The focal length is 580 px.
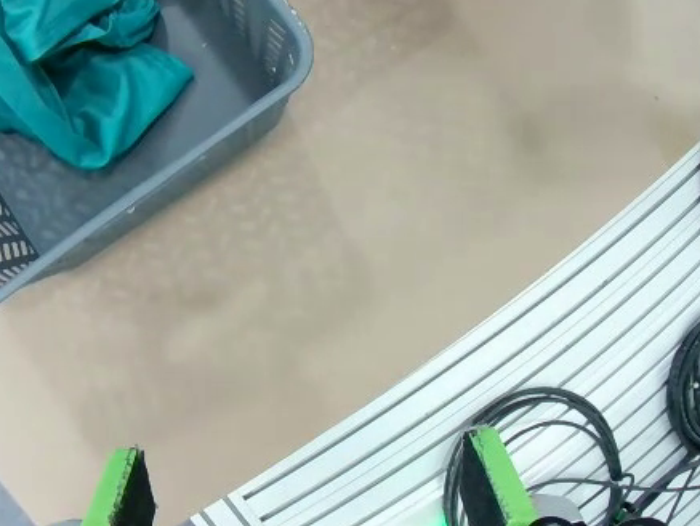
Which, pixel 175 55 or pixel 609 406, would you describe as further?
pixel 609 406

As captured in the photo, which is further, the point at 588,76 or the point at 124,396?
the point at 588,76

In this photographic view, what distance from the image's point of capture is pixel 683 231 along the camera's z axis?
0.581 m

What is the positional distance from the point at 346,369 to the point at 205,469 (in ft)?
0.407

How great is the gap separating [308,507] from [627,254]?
420mm

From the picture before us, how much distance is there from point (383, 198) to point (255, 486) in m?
0.322

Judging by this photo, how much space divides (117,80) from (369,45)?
0.172 meters

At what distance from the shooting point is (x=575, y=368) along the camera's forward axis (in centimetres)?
57.1

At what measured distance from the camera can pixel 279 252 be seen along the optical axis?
0.385 meters

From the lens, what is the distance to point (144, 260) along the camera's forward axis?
0.374 meters

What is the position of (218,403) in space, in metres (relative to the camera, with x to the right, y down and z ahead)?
(-0.090, 0.097, 0.386)

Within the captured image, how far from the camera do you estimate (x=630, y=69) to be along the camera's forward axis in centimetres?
41.0

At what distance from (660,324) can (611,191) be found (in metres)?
0.257

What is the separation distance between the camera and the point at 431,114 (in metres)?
0.392

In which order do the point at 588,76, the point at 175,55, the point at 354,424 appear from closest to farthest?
the point at 175,55 < the point at 588,76 < the point at 354,424

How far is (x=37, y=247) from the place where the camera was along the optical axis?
0.360 metres

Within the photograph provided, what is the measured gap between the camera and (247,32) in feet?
1.123

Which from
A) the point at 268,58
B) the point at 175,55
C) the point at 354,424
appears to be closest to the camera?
the point at 268,58

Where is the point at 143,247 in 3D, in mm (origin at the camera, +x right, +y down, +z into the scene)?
(-139, -10, 374)

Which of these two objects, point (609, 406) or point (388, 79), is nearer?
point (388, 79)

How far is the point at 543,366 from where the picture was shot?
566 millimetres

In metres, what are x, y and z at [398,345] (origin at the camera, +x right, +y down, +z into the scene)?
(0.034, 0.057, 0.399)

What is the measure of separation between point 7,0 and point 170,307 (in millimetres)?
223
